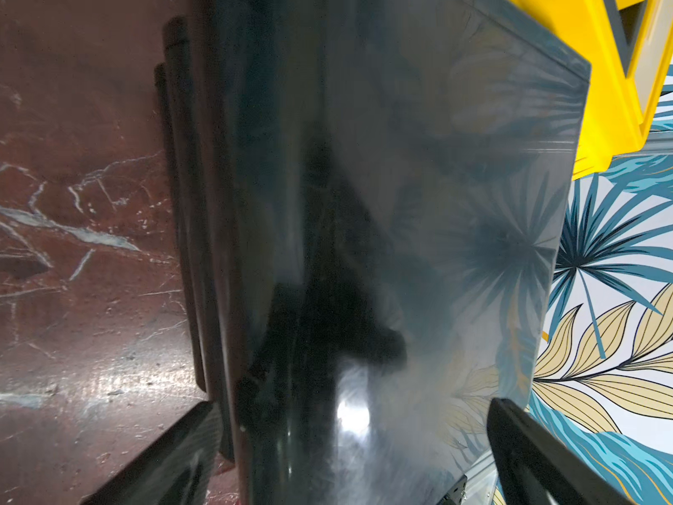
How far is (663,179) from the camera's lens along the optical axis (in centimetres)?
56.0

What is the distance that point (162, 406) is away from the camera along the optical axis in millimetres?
233

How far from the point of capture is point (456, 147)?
0.11 m

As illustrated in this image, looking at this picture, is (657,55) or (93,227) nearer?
(93,227)

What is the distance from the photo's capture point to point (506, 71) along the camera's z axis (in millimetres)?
115

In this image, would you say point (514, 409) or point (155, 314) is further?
point (155, 314)

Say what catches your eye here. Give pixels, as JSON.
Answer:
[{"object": "black cabinet", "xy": [387, 218]}]

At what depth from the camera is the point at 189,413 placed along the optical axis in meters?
0.09

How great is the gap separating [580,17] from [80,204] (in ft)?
0.99

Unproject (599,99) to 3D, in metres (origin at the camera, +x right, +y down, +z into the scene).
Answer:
(0.190, -0.103, 0.191)

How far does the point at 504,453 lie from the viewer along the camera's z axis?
0.275 ft

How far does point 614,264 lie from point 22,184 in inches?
36.32

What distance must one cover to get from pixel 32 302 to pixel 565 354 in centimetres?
90.9

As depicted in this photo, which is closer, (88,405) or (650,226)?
(88,405)

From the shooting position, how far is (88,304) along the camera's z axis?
19.6 cm

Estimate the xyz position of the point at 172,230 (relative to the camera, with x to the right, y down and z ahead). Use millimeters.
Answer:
(-118, -15, 213)

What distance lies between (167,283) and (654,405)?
870 mm

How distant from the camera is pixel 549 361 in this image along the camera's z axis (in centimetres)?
68.3
